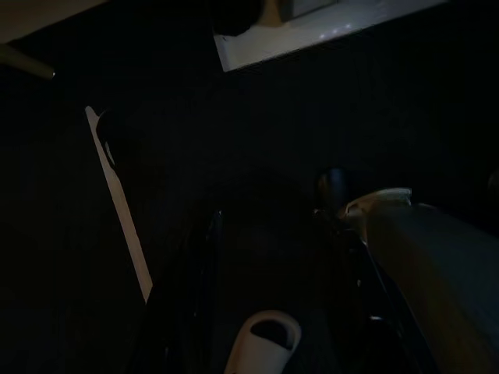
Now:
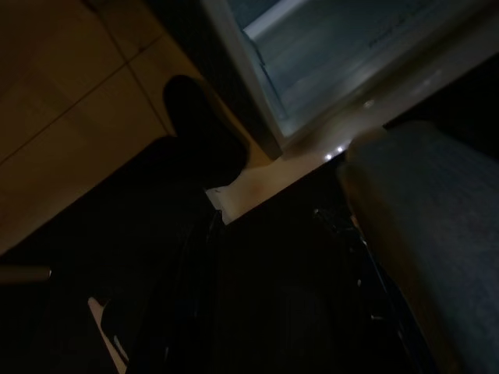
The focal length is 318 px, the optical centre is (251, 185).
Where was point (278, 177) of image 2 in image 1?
[282, 41]
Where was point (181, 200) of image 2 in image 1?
[189, 38]
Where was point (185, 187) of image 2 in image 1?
[195, 27]
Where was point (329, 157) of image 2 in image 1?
[331, 35]
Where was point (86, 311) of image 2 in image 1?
[83, 115]
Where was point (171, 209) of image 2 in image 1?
[178, 44]
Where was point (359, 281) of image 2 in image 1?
on the gripper
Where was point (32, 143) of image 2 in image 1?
out of view
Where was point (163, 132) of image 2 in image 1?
out of view
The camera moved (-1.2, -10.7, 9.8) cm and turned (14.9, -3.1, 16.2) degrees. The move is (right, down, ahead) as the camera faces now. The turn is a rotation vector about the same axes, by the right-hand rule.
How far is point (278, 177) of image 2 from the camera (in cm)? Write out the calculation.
Same point in image 1: (282, 41)
Lens distortion: small
Without the rotation = (282, 41) rotated by (-14.9, 3.1, -16.2) degrees = (269, 126)
Parallax in y = 126 − 177 = -51 px
Pixels from centre = 126 − 185 = -59 px
Depth = (focal length × move down − pixels from centre × move ahead) ÷ parallax = (318 × (-10.7) − (-59) × 9.8) ÷ (-51) = (-3402.6 − (-578.2)) ÷ (-51) = -2824.4 ÷ (-51) = 55.4 cm
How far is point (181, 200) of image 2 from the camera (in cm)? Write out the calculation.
Same point in image 1: (189, 38)
Lens distortion: small
Without the rotation = (189, 38) rotated by (-14.9, 3.1, -16.2) degrees = (186, 148)
Parallax in y = 148 − 200 = -52 px
Pixels from centre = 148 − 185 = -37 px
Depth = (focal length × move down − pixels from centre × move ahead) ÷ parallax = (318 × (-10.7) − (-37) × 9.8) ÷ (-52) = (-3402.6 − (-362.6)) ÷ (-52) = -3040 ÷ (-52) = 58.5 cm
